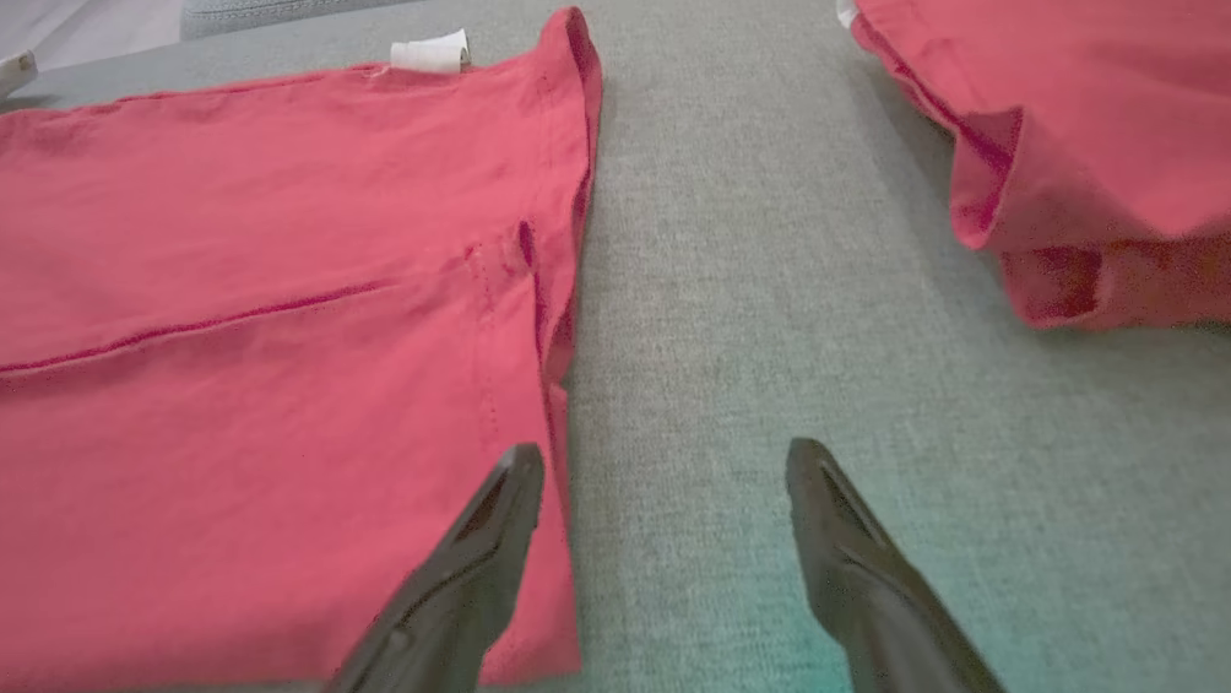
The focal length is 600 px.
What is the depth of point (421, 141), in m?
0.205
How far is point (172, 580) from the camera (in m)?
0.126
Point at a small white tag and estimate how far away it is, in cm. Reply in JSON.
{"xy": [439, 54], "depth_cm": 22.4}
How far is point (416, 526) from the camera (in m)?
0.127
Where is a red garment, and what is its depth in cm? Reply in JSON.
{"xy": [238, 303], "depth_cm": 16.1}
